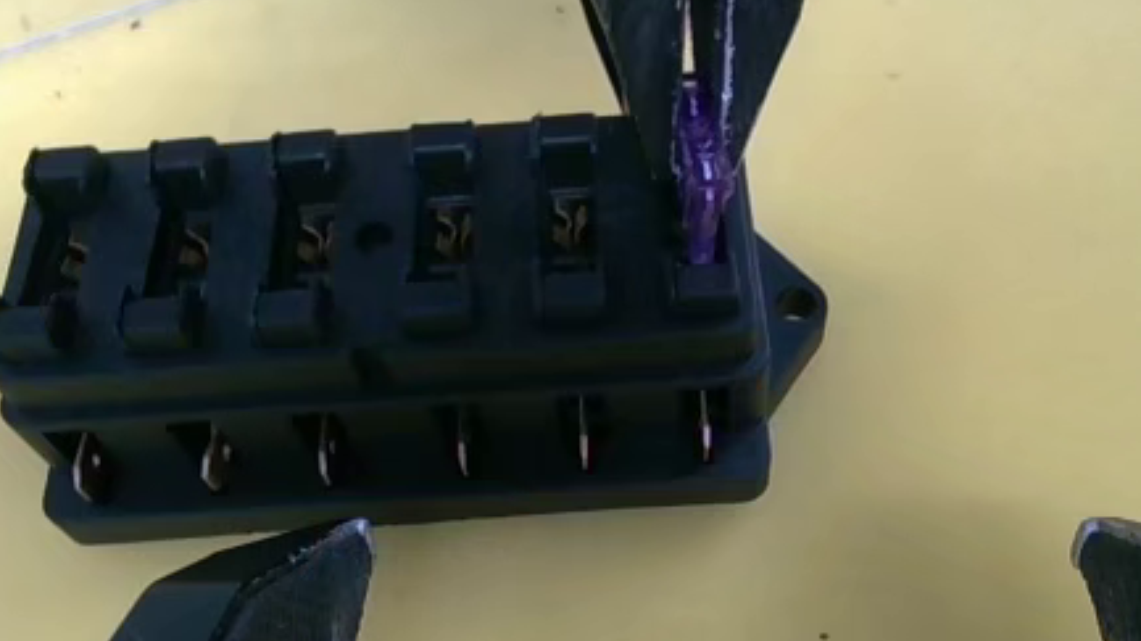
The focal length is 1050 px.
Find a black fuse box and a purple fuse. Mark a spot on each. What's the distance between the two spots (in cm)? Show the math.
Black fuse box: at (457, 317), depth ≈ 11.1 cm
Purple fuse: at (702, 164), depth ≈ 11.1 cm
Difference in the image plane ≈ 3.1 cm
Depth difference = 11.1 - 11.1 = 0.0 cm
Total distance = √(difference in the image plane² + depth difference²) = √(3.1² + 0.0²) = 3.1 cm
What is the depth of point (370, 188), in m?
0.123
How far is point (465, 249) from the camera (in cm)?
12.1
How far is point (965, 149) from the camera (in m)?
0.152
